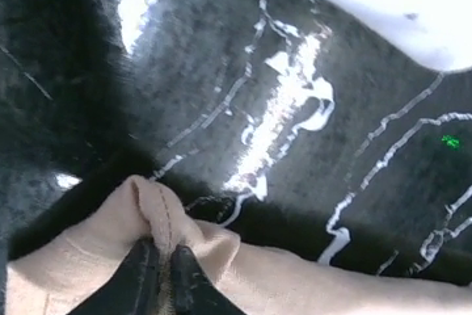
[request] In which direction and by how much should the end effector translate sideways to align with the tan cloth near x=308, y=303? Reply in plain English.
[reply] For the fingers to line up with the tan cloth near x=308, y=303, the hand should shift 5.2 centimeters to the right.
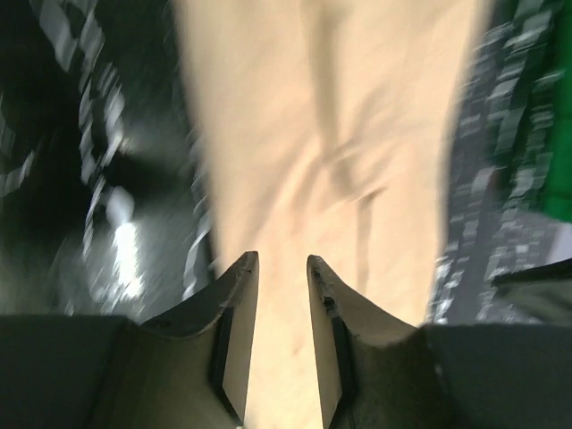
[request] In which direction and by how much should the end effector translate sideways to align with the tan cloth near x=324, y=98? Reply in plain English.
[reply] For the fingers to line up with the tan cloth near x=324, y=98, the hand should shift 2.4 centimeters to the right.
